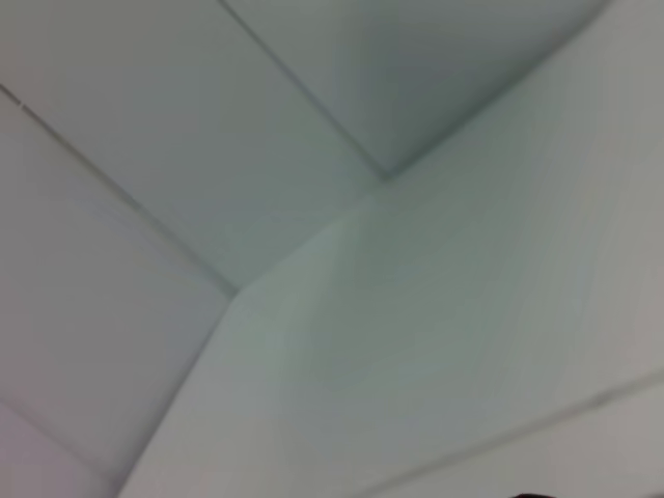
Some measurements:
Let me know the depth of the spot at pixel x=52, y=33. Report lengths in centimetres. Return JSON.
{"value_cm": 96.2}
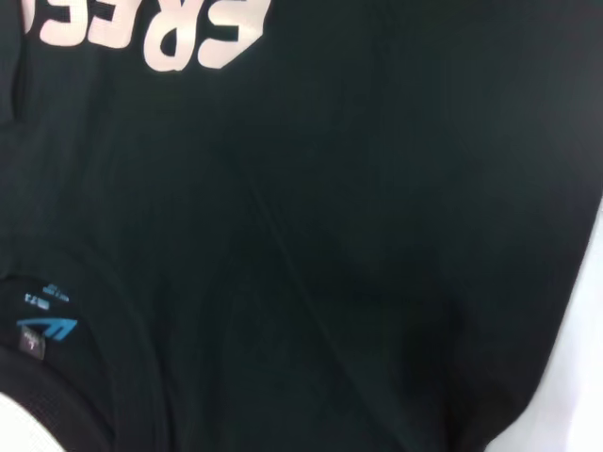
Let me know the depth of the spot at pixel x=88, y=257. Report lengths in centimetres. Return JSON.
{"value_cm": 28.1}
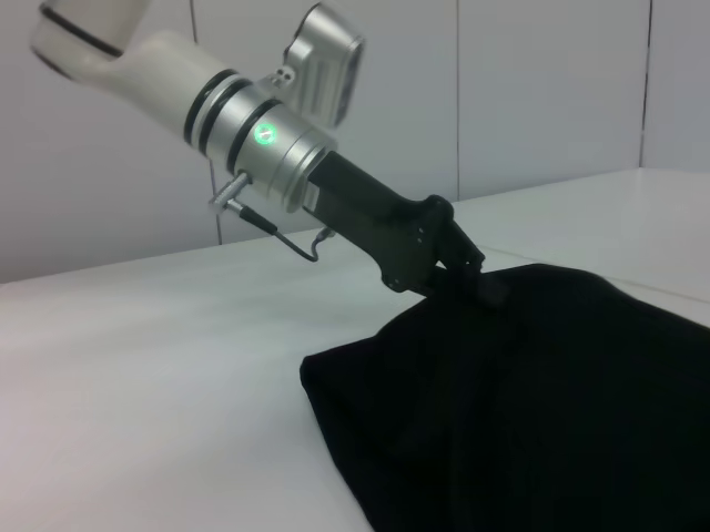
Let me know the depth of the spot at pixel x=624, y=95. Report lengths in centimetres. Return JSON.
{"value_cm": 117.8}
